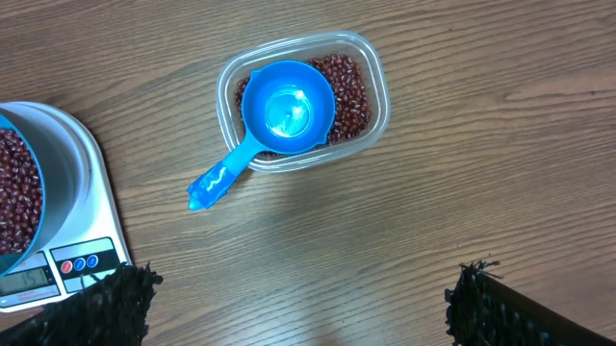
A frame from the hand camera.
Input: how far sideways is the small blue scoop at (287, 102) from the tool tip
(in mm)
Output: left: 20
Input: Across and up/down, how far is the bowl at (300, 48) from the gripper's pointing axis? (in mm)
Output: left: 6, then up: 54
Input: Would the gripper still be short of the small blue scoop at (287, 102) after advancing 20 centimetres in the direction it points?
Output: Yes
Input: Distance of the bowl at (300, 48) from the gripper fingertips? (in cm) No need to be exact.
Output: 26
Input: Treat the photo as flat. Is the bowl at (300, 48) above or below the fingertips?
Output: Above
